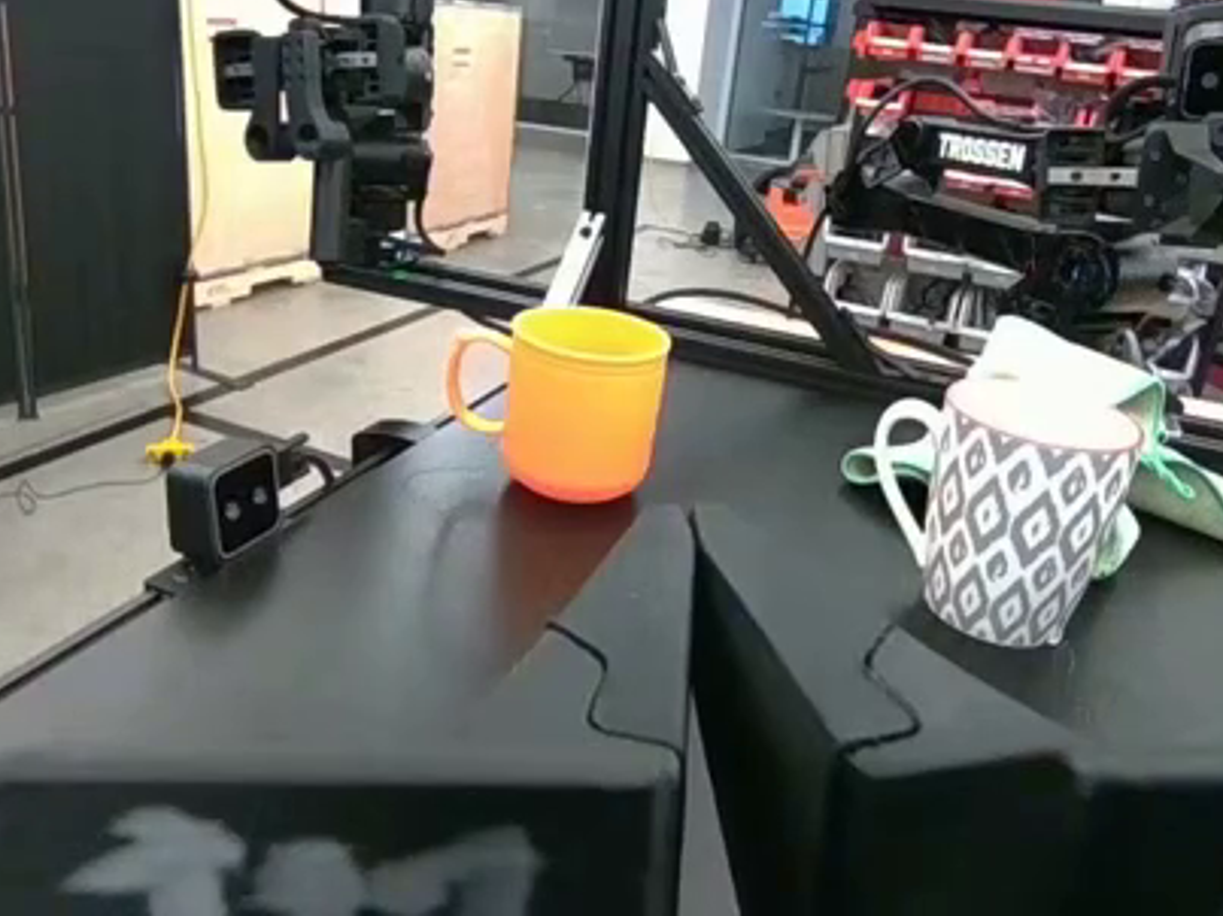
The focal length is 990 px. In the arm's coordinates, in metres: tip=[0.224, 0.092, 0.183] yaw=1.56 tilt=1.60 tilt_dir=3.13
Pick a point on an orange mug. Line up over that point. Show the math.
Orange mug: pixel (587, 398)
Spot straight below the gripper: below the image
Gap right in the image ~ 0.000 m
Gap up in the image ~ 0.380 m
Image right, in the arm's axes = (cos(yaw), sin(yaw)) = (cos(1.56), sin(1.56)) = (0.011, 1.000)
Image up, in the arm's axes = (-sin(yaw), cos(yaw)) = (-1.000, 0.011)
Move = gap right * image right + gap up * image up = 0.000 * (0.011, 1.000) + 0.380 * (-1.000, 0.011) = (-0.380, 0.004) m
Goal = tip + move = (0.224, 0.092) + (-0.380, 0.004) = (-0.156, 0.096) m
Length of the move = sqrt((-0.380)**2 + 0.004**2) = 0.380 m
Lined up before the move (within 0.02 m)? 0.380 >= 0.02, so no
